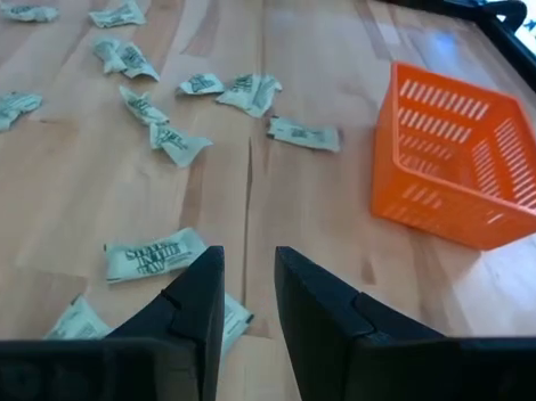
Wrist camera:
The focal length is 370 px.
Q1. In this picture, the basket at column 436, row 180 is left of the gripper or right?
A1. Right

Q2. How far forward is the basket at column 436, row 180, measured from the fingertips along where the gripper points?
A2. 4.7 inches

